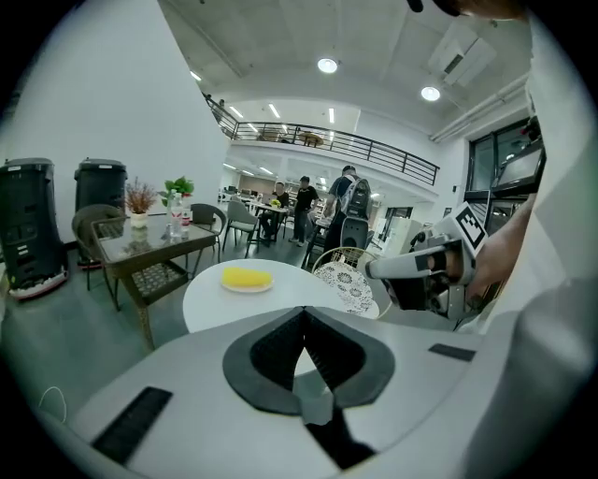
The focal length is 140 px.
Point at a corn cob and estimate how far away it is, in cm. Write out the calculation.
Pixel: (248, 278)
Edge pixels: (221, 277), (271, 277)
Span in pixels = 271 − 221 = 50 px
Actual span ≈ 15.8 cm
Distance from the camera = focal length × actual span / span in pixels = 140 × 15.8 / 50 = 44.2 cm
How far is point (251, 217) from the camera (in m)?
1.838
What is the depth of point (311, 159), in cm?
416.0
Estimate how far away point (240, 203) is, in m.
1.732
